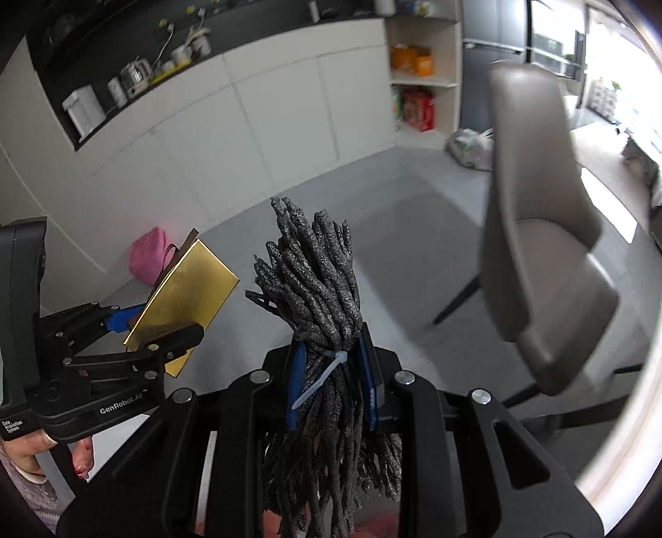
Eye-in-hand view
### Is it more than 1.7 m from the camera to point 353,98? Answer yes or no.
No

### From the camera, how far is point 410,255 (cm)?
The camera is 110.6 cm from point 410,255.

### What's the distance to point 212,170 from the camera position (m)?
I'd say 1.193 m.

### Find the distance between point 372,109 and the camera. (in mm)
Roughly 1343 mm.

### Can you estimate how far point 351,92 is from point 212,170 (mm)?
Around 892 mm.

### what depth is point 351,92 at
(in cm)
120.6 cm from the camera.

